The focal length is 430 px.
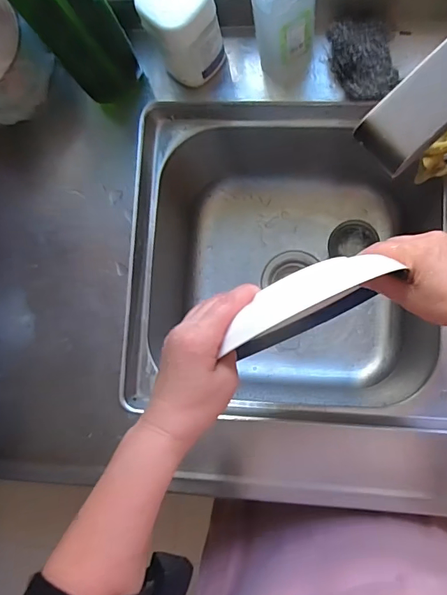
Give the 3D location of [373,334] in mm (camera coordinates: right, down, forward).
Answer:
(237, 58, 669)

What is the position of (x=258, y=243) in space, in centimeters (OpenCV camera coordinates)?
(5.9, -8.8, 71.9)

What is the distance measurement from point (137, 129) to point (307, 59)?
225 millimetres

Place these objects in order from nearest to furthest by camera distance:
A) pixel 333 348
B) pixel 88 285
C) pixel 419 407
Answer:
pixel 419 407 → pixel 88 285 → pixel 333 348

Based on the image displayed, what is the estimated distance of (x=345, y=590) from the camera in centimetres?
32.3

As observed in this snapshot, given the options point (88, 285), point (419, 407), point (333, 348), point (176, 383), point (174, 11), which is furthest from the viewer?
point (333, 348)

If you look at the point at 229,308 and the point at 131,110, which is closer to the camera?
the point at 229,308

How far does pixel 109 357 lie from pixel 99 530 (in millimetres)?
256

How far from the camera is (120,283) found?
543 millimetres

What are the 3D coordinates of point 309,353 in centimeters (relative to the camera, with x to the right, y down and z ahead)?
(13.9, 9.1, 68.9)

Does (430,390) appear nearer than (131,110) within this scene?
Yes

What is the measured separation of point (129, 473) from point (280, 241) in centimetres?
47.9

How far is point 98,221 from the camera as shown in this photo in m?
0.551

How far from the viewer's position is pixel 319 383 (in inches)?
26.83

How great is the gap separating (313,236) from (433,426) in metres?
0.342

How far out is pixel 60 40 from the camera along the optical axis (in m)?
0.471

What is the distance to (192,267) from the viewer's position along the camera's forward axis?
2.339ft

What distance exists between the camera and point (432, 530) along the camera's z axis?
448 mm

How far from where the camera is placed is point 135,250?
1.807 feet

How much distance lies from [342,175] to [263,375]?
344 millimetres

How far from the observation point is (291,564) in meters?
0.405

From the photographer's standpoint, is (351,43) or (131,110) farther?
(131,110)

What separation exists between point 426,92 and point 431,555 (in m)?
0.387
